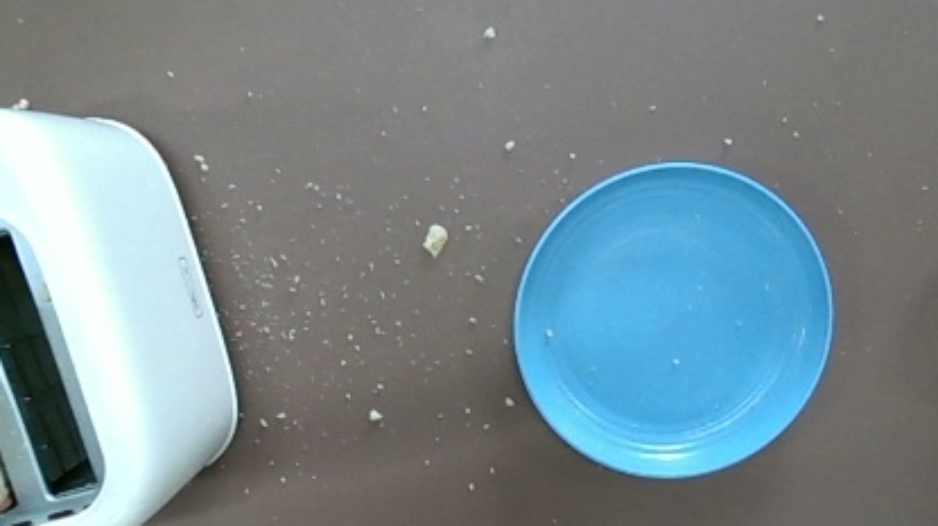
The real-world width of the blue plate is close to 0.20 m.
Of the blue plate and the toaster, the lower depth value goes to the toaster.
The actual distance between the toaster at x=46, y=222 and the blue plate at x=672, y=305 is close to 0.36 m.
